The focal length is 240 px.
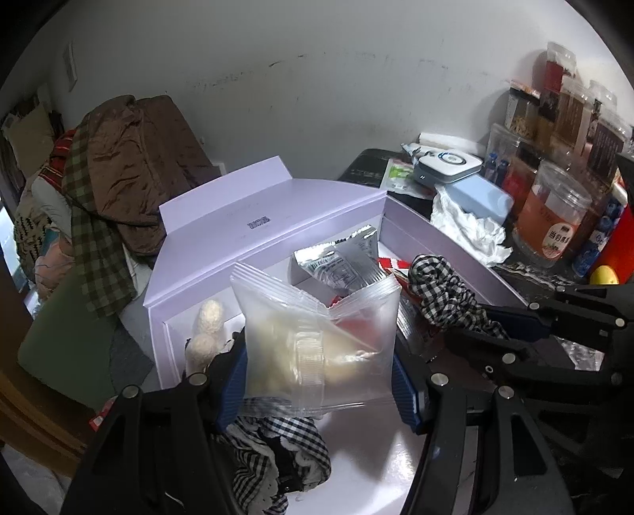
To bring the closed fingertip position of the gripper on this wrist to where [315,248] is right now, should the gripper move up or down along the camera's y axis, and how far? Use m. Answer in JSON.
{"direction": "up", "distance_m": 0.050}

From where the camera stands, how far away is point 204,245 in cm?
20.1

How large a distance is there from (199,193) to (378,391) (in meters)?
0.36

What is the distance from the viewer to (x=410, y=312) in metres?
0.14

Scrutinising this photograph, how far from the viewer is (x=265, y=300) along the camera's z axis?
0.10 m

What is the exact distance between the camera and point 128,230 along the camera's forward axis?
42.2 cm

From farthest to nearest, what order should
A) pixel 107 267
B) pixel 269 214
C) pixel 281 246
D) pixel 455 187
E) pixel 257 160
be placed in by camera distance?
pixel 257 160 > pixel 107 267 > pixel 455 187 > pixel 269 214 > pixel 281 246

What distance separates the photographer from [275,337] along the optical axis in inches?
3.86

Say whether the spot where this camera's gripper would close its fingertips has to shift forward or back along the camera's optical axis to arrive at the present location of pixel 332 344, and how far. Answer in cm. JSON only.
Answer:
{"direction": "back", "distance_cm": 3.1}

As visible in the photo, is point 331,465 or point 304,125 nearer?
point 331,465

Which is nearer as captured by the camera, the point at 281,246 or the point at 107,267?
the point at 281,246

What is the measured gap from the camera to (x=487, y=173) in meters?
0.30

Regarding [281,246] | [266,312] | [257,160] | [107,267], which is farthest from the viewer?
[257,160]

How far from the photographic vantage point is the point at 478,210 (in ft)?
0.83

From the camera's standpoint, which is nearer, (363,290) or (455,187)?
(363,290)

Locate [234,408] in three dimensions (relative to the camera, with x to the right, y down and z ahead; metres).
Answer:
(-0.029, 0.050, 0.073)

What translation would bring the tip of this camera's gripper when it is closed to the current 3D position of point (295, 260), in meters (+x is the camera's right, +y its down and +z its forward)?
(-0.017, -0.041, 0.064)

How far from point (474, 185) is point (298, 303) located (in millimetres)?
299

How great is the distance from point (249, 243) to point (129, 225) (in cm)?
45.6

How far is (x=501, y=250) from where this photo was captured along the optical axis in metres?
0.21

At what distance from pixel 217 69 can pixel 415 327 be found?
0.67 m

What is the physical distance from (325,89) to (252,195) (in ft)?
0.89

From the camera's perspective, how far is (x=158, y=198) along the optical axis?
1.570 ft

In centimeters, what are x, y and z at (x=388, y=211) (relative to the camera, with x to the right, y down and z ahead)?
(6.6, -5.2, 21.2)

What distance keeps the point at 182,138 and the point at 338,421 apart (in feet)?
2.29

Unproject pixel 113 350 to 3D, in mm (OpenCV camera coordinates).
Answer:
(-736, 300, 618)

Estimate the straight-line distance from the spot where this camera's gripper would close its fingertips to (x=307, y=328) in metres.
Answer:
0.03
